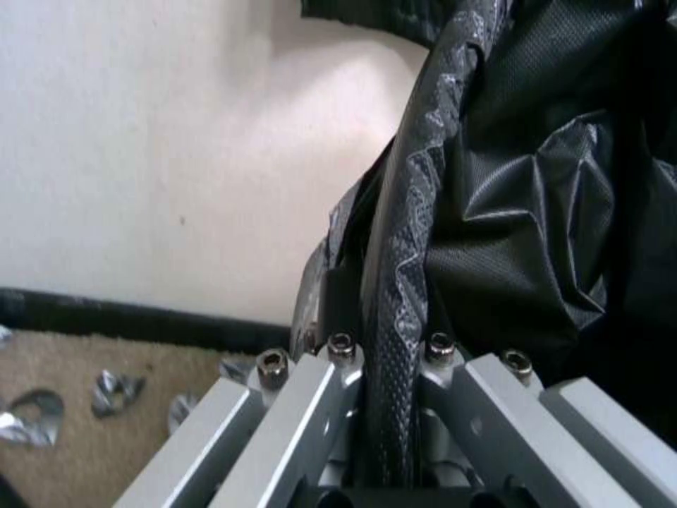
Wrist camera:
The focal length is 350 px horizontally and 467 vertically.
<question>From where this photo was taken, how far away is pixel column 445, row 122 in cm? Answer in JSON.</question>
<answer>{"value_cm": 11.2}</answer>
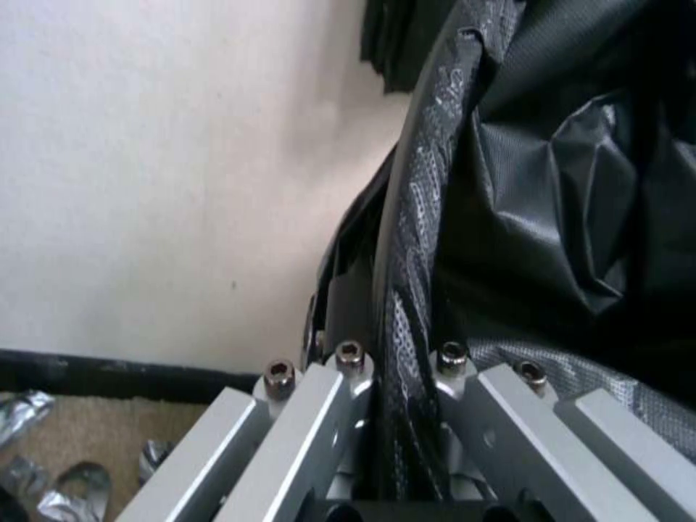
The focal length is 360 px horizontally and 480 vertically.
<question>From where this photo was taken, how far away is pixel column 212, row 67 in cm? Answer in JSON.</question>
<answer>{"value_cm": 27.1}</answer>
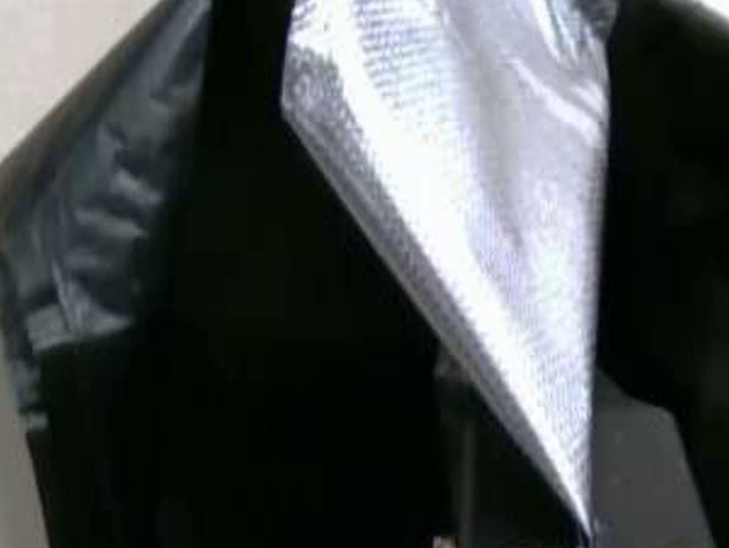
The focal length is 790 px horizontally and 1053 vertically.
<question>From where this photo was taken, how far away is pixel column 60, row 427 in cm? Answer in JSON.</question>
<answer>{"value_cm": 22.2}</answer>
